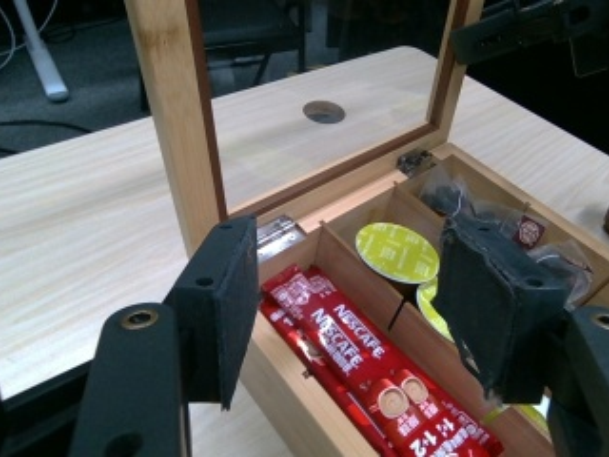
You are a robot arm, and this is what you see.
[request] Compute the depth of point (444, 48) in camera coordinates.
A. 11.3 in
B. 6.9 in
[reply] A. 11.3 in
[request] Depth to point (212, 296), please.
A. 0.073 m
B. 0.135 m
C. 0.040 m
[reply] A. 0.073 m
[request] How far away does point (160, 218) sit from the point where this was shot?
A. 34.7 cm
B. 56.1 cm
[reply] A. 34.7 cm
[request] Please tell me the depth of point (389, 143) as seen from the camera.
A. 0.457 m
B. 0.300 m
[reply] B. 0.300 m
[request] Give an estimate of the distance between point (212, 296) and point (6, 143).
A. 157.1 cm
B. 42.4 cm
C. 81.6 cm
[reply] A. 157.1 cm
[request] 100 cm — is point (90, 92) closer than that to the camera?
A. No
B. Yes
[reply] A. No
